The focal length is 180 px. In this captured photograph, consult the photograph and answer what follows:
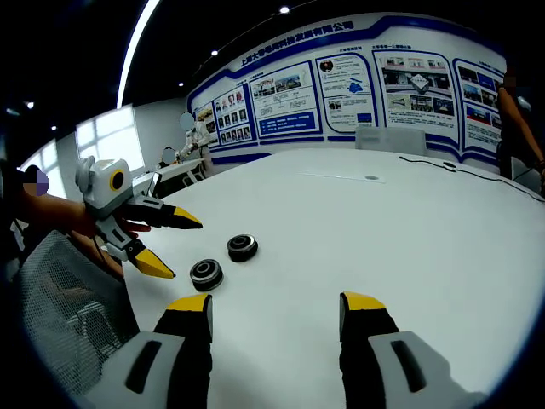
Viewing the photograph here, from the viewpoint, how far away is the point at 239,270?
22.5 cm

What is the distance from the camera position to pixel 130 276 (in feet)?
0.732

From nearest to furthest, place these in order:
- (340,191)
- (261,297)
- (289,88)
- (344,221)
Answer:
(261,297), (344,221), (340,191), (289,88)

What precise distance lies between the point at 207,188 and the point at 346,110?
1.999 m

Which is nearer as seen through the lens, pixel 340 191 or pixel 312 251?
pixel 312 251

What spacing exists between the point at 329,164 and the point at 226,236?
1.728 ft

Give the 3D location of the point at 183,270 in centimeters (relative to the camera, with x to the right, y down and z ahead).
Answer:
(-13.8, 8.9, 23.4)

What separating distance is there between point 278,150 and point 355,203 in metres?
2.604

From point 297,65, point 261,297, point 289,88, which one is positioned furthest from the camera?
point 289,88

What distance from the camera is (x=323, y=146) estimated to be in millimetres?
2287

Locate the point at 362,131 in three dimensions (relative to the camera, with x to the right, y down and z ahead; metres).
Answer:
(0.529, -0.487, 0.938)

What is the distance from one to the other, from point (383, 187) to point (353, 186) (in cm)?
8.2

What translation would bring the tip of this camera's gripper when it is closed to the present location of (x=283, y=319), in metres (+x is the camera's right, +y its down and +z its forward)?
(0.004, 0.042, 0.026)

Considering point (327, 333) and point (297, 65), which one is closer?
point (327, 333)

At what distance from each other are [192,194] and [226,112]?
3.084 metres

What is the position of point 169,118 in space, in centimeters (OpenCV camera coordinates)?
(-259.0, -225.6, 337.7)

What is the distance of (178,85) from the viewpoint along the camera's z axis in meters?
3.044

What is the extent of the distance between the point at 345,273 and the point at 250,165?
2.623ft

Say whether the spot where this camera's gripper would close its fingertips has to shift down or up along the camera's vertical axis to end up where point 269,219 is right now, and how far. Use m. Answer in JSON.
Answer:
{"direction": "up", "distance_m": 0.046}

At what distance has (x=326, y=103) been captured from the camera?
193.1 cm

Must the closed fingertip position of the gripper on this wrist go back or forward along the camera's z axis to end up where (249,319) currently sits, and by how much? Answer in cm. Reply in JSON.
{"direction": "forward", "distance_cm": 3.0}

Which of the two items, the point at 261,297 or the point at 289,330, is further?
the point at 261,297

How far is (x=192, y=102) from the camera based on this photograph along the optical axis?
347.2cm

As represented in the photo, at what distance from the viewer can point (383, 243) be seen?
0.221 m

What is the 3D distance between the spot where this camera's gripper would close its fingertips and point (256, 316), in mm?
59

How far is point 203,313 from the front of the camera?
0.078 meters

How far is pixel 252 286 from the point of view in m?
0.196
